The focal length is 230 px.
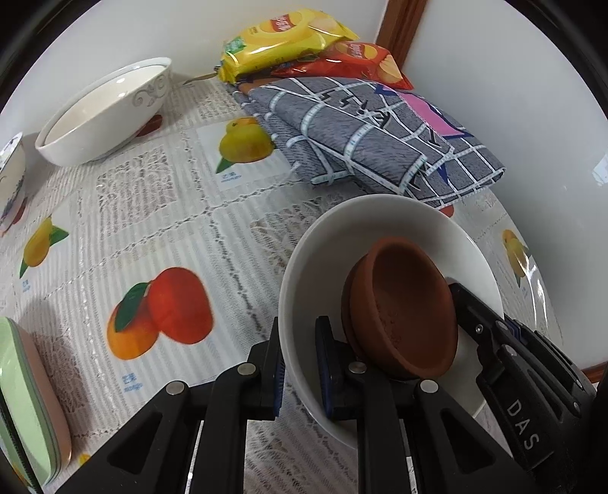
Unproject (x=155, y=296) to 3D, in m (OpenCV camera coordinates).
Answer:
(-0.095, 0.021, 0.131)

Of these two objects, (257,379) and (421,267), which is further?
(421,267)

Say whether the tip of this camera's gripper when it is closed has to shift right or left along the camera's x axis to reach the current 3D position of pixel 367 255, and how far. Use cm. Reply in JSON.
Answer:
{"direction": "right", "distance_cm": 2.8}

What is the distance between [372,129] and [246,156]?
0.11 m

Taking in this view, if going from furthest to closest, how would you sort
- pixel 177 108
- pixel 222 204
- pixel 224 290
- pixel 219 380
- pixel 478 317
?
pixel 177 108 → pixel 222 204 → pixel 224 290 → pixel 478 317 → pixel 219 380

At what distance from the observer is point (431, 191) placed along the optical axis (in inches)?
6.96

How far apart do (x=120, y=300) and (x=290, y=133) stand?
0.590ft

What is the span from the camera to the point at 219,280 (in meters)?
0.14

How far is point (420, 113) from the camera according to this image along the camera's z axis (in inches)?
8.26

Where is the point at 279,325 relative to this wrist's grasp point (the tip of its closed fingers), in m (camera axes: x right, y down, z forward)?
(-0.007, -0.014, -0.053)

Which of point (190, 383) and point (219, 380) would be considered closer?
point (219, 380)

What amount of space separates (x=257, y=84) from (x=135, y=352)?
0.32 m

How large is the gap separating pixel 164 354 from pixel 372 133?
0.19 m

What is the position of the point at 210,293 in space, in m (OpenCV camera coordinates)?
(-0.056, 0.018, 0.139)

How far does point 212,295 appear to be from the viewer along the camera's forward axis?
13.8 centimetres

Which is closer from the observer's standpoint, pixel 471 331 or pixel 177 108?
pixel 471 331

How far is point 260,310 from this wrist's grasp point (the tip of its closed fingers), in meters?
0.03

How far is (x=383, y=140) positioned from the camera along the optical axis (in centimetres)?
12.5

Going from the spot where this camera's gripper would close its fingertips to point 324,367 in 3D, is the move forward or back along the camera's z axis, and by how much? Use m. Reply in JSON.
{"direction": "back", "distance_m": 0.051}

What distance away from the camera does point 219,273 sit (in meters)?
0.14

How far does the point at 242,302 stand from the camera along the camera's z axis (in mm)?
139

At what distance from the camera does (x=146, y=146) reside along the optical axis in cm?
18.0

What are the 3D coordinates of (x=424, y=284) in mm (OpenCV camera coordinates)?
(69, 11, 117)

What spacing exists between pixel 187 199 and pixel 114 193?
8.2cm

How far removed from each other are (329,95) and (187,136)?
0.15 meters

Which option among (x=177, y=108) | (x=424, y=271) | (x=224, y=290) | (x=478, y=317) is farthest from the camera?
(x=177, y=108)

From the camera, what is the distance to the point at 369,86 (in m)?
0.20
